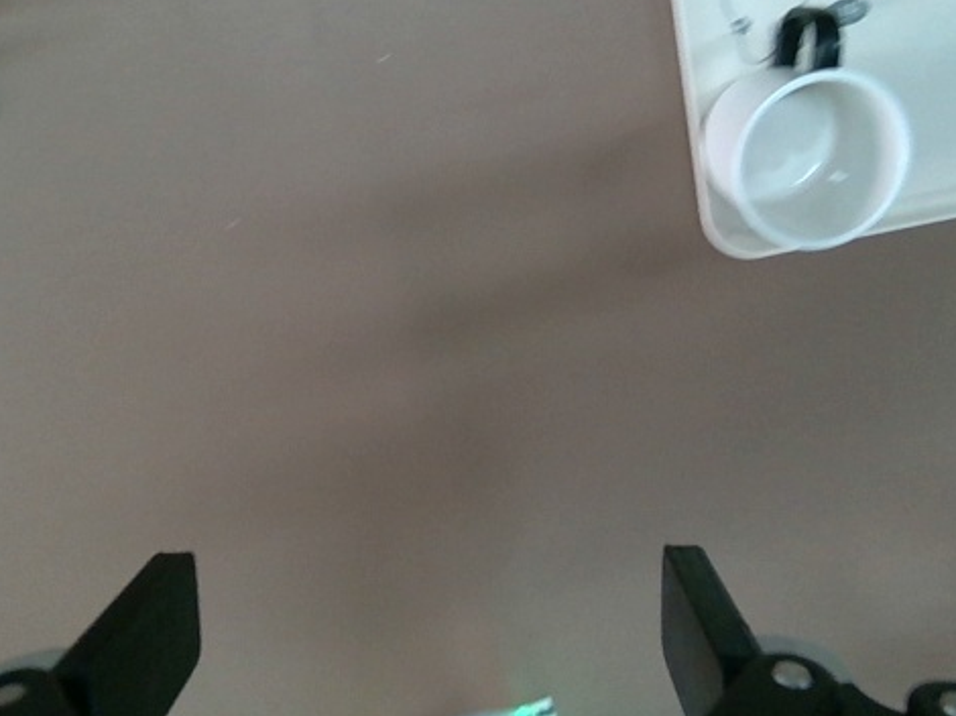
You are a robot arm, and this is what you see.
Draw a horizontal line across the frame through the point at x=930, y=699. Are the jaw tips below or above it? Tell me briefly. In the frame, the jaw tips are above the point at x=930, y=699.
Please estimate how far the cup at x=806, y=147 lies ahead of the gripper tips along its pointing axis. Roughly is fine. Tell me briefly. I'd say 35 cm.
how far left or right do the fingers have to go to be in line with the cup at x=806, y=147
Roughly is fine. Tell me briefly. Probably 21 cm to the right.
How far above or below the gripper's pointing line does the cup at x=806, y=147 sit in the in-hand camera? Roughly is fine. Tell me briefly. Target offset 11 cm up.
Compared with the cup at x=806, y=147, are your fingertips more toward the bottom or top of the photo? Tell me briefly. The fingertips are nearer the bottom of the photo than the cup at x=806, y=147.
